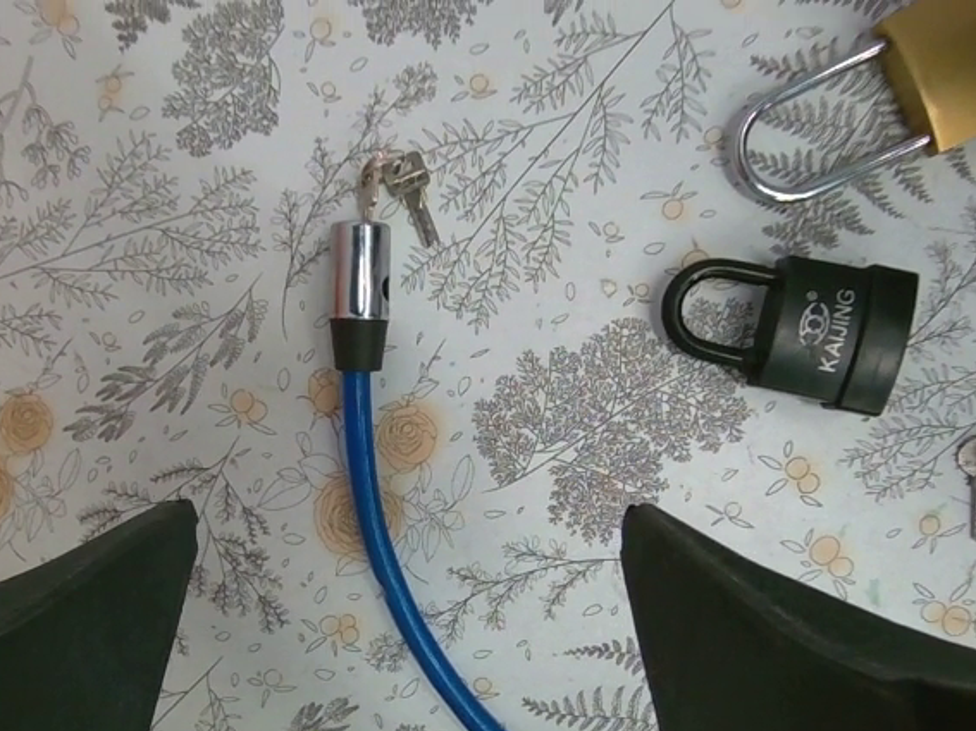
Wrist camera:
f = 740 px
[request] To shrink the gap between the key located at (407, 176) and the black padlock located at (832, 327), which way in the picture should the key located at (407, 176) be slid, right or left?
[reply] right
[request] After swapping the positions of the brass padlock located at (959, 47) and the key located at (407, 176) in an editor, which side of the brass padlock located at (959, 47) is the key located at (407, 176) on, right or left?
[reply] right
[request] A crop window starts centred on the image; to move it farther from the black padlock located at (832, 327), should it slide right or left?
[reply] left
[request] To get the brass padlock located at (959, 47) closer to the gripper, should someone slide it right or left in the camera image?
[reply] left
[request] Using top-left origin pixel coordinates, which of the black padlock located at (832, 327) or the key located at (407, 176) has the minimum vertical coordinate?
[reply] the key
